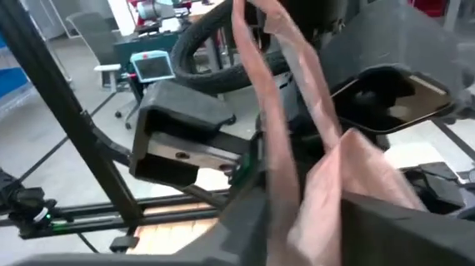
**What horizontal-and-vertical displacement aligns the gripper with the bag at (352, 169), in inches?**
0.7 inches right, then 0.7 inches up

